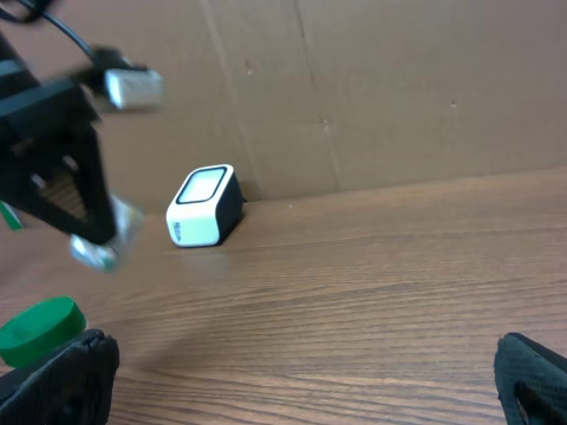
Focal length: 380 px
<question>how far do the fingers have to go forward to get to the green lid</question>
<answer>~0.187 m.</answer>
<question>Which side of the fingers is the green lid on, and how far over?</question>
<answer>Left: 0.231 m.</answer>
